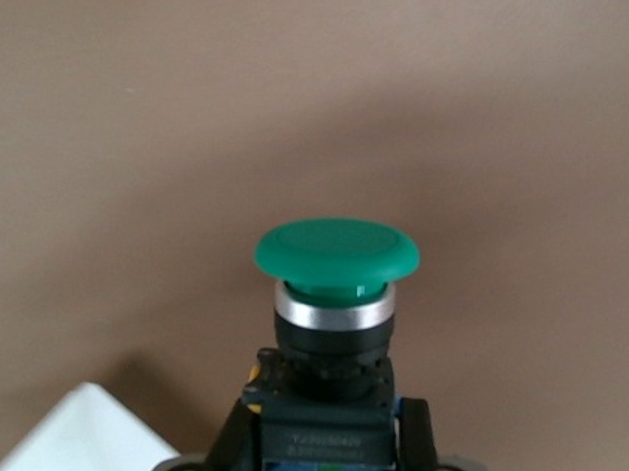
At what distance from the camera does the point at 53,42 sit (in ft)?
1.231

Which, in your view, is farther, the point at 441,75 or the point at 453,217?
the point at 453,217

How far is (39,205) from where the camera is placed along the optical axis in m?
0.411

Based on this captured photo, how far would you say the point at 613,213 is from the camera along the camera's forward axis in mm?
349

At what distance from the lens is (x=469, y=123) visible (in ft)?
1.142

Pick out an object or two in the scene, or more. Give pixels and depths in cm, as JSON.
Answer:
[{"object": "green cap", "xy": [336, 248], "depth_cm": 14.5}]

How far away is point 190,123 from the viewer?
1.237 ft

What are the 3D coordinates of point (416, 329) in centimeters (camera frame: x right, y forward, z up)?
(7.0, 39.6, -6.5)

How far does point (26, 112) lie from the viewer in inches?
15.44

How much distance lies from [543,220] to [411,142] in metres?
0.098

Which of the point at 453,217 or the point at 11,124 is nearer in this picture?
the point at 453,217

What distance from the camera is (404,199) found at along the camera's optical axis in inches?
14.54

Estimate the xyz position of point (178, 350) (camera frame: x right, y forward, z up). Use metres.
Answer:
(-0.097, 0.430, -0.083)

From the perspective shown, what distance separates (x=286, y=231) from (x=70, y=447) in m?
0.317

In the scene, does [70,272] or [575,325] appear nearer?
[575,325]

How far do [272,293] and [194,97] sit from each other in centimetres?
13.9

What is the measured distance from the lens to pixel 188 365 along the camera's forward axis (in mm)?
432

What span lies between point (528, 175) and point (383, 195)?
0.092 m
